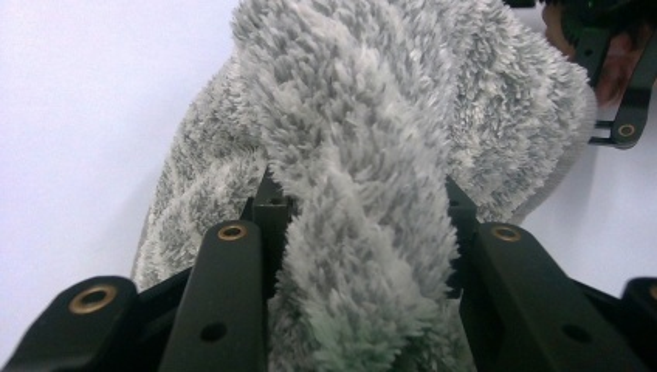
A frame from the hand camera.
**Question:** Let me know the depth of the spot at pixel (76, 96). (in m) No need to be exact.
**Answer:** 0.21 meters.

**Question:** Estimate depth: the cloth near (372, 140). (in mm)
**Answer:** 72 millimeters or so.

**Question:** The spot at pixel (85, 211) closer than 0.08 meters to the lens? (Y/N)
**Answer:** N.

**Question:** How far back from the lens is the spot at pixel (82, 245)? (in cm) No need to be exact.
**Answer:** Maybe 17 centimeters.

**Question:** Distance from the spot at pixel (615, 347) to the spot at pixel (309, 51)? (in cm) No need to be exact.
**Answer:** I'd say 8 centimeters.

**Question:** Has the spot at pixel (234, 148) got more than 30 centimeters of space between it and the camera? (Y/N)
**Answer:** N.

